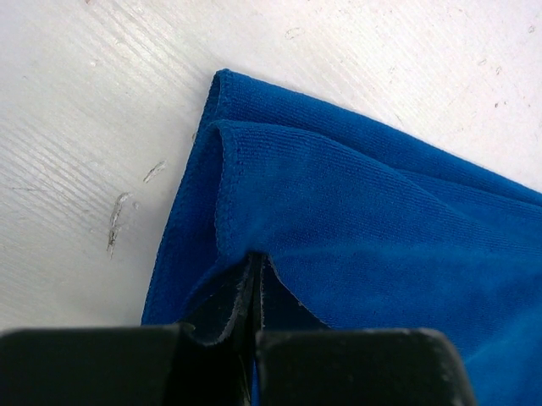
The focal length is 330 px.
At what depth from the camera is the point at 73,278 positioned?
133 millimetres

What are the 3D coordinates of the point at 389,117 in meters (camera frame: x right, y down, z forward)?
(0.057, -0.044, 0.164)

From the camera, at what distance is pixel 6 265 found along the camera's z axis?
0.125 metres

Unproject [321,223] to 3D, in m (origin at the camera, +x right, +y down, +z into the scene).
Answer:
(0.020, 0.008, 0.148)

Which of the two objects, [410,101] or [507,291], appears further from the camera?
[507,291]

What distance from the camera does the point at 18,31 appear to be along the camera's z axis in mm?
115

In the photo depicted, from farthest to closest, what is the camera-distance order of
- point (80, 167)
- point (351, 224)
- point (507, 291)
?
point (507, 291), point (351, 224), point (80, 167)

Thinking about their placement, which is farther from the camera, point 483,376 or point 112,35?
point 483,376

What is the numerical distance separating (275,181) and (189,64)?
0.059 meters

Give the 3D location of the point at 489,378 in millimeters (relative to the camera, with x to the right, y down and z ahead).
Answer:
(131, 106, 200)

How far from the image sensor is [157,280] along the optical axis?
13.8 cm

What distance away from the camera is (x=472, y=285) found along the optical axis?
0.602ft

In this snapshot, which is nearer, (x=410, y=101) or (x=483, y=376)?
(x=410, y=101)

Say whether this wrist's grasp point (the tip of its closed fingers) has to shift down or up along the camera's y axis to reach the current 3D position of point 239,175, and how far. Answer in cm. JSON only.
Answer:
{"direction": "up", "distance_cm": 3.6}

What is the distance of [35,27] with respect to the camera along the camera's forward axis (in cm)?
11.6

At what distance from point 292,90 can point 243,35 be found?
0.030 meters

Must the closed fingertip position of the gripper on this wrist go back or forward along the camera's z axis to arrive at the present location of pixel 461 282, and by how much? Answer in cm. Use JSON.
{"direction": "forward", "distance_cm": 3.3}

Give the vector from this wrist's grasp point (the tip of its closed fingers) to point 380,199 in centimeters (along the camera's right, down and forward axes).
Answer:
(5.6, -2.7, 0.5)

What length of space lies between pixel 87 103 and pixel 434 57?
162 mm

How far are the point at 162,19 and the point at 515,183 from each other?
0.198 metres

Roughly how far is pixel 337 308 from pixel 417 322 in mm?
49

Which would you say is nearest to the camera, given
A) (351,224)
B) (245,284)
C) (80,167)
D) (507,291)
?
(245,284)

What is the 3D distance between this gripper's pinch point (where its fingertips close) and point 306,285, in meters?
0.028

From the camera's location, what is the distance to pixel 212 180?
13.2cm

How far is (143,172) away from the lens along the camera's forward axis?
134 millimetres

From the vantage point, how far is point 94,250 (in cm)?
13.4
